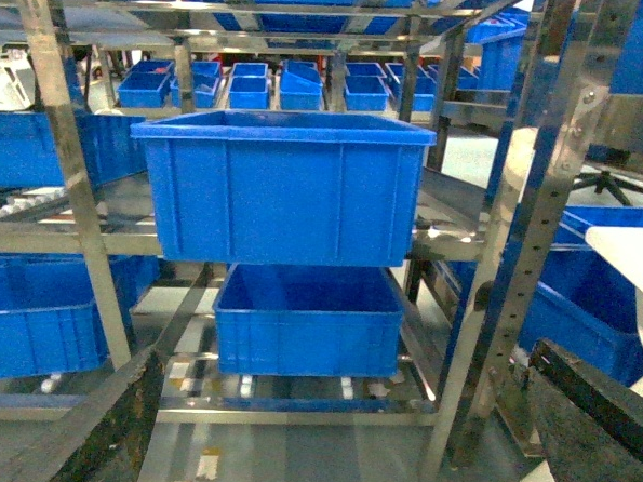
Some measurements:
> Measured only along the gripper's pointing direction, how far away from the fingertips is the large deep blue crate at (313, 188), in inches?
16.5
